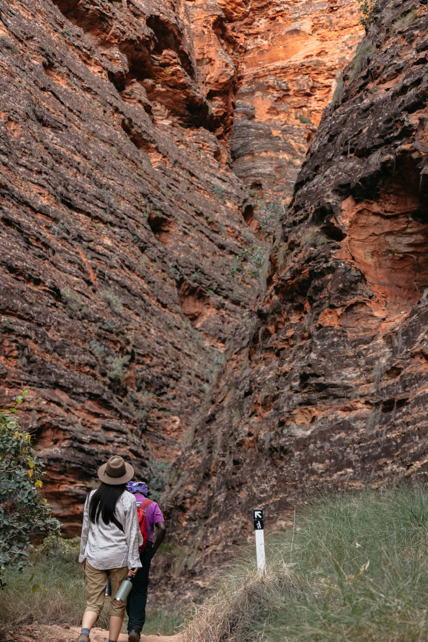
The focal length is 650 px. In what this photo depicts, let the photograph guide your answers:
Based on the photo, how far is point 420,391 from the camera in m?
6.46

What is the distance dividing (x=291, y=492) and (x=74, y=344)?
5.40 metres

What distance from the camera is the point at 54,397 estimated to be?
402 inches

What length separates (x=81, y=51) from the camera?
708 inches

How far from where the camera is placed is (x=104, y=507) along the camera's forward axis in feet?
17.3

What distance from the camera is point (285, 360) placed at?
8611 mm

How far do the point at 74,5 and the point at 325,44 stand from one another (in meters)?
18.7

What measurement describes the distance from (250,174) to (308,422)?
19793mm

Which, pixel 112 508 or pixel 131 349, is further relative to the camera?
pixel 131 349

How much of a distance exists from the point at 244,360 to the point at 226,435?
4.94 ft

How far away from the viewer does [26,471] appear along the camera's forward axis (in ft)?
18.8

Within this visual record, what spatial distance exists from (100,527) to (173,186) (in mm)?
14796

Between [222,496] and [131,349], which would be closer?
[222,496]

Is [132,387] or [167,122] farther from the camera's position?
[167,122]

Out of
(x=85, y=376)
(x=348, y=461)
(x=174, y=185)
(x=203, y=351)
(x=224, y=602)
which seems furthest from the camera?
(x=174, y=185)

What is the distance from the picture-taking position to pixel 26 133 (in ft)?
43.5

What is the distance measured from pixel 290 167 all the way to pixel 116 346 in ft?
56.1

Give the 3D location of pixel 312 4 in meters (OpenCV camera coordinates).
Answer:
(5.33, -17.14, 35.16)

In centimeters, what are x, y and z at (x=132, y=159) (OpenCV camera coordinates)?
(-218, -435, 1753)

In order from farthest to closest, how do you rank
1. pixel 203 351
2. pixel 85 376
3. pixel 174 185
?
pixel 174 185 > pixel 203 351 > pixel 85 376

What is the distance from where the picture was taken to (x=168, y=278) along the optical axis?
1612 centimetres

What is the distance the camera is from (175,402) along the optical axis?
13466 millimetres

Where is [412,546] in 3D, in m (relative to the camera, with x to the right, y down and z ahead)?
(1.24, 1.41, 4.14)
